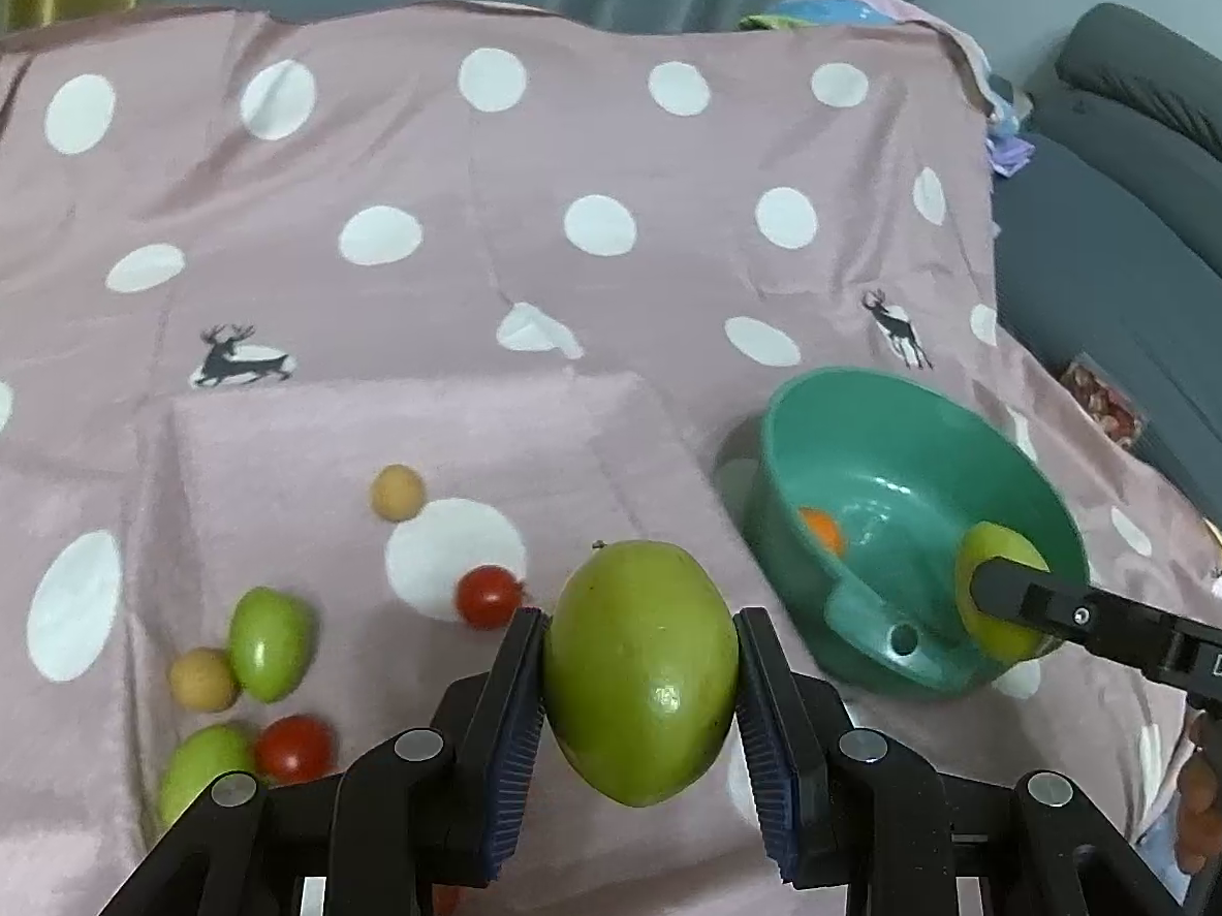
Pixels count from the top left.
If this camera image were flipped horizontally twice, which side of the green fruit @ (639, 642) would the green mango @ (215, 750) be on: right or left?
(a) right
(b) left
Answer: (b) left
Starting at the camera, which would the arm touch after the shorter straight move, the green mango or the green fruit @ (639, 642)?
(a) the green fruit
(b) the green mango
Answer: (a) the green fruit
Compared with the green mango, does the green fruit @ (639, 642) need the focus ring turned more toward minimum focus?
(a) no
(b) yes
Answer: (b) yes
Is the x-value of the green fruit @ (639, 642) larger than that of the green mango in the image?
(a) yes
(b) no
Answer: (a) yes
